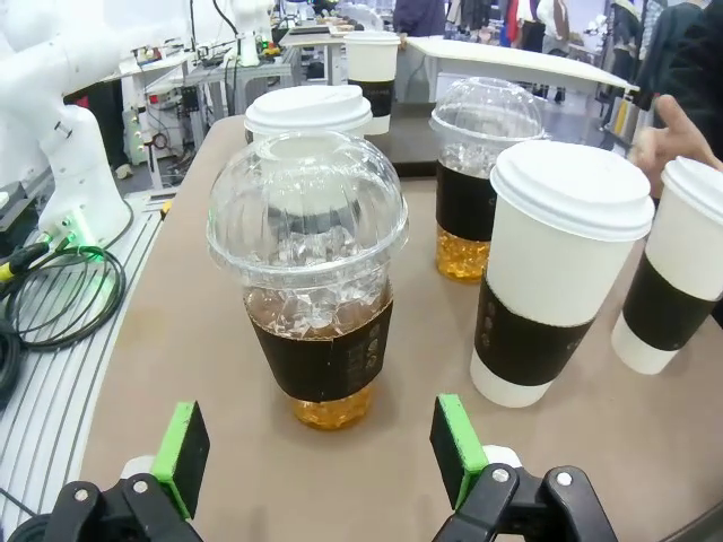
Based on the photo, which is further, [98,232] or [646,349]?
[98,232]

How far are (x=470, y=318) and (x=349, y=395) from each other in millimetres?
151

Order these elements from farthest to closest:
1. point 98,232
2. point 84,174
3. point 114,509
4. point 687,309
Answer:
1. point 98,232
2. point 84,174
3. point 687,309
4. point 114,509

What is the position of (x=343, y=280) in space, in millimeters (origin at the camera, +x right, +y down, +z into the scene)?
(-7, 0, 154)

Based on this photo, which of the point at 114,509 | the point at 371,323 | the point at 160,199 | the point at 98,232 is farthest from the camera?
the point at 160,199

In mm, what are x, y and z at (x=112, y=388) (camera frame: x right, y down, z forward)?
(-193, 84, 268)

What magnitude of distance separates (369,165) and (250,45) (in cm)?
228.0

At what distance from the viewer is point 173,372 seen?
11.24 inches

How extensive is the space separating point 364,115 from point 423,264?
0.174 m

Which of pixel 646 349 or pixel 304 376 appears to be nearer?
pixel 304 376

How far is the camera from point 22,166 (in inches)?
92.56

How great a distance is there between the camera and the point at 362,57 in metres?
0.552

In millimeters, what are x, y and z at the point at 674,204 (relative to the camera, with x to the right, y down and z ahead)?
(205, -50, 209)

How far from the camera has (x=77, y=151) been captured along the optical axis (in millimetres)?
544

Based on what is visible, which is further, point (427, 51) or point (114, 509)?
point (427, 51)

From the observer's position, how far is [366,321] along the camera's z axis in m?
0.186

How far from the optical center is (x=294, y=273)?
0.145m

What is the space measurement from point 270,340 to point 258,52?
239.8 centimetres

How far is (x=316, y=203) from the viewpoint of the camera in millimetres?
146

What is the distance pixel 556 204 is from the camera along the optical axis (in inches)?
6.33

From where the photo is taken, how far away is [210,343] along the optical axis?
0.309 metres

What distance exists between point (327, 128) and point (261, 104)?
0.056 m

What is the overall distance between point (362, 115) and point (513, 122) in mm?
109
